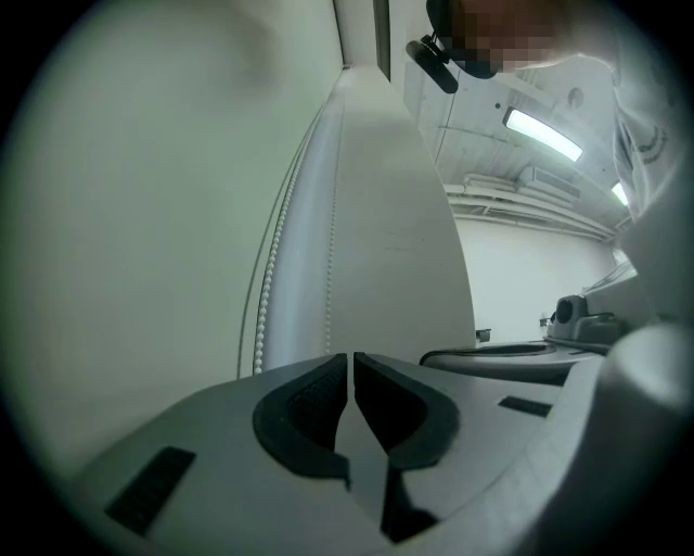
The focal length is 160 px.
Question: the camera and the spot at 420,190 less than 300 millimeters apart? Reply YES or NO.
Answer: YES

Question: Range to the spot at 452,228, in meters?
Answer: I'd estimate 0.167 meters.

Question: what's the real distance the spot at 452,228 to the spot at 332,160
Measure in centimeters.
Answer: I'd say 21.3 centimeters.

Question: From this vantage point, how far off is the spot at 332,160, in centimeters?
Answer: It's about 23.7 centimeters away.

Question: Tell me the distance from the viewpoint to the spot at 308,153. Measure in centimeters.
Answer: 24.9 centimeters or so.

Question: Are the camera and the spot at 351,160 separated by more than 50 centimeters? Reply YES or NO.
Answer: NO

